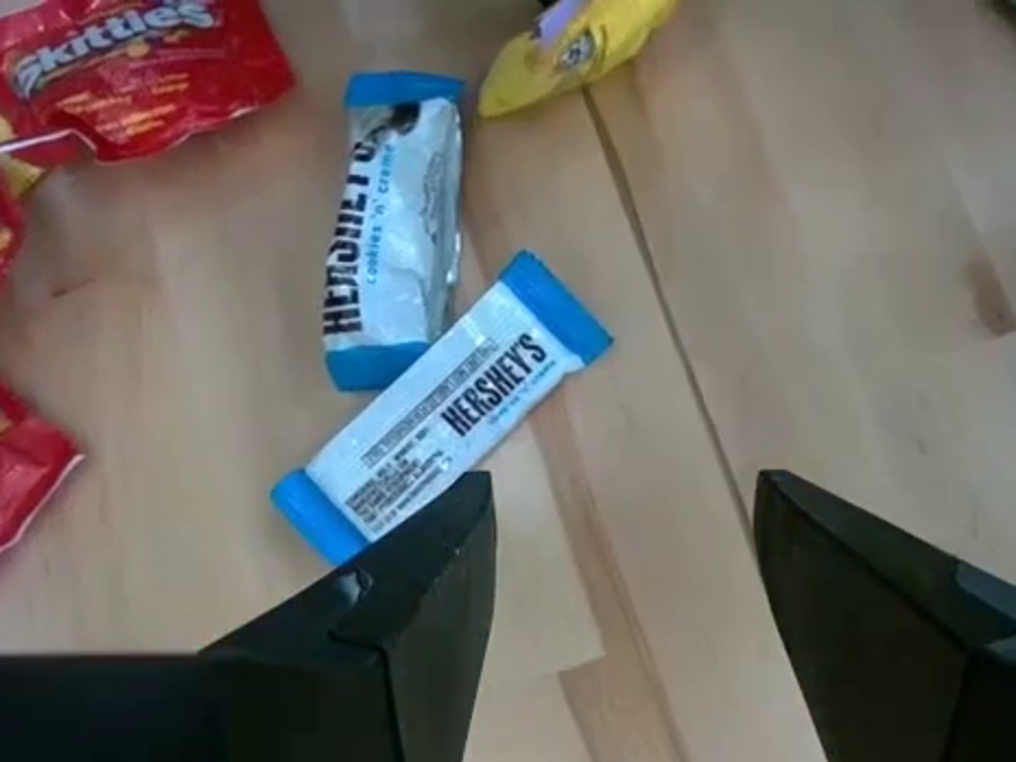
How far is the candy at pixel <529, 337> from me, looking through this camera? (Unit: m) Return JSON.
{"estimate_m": 0.182}
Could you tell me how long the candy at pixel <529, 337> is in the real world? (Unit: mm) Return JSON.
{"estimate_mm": 91}
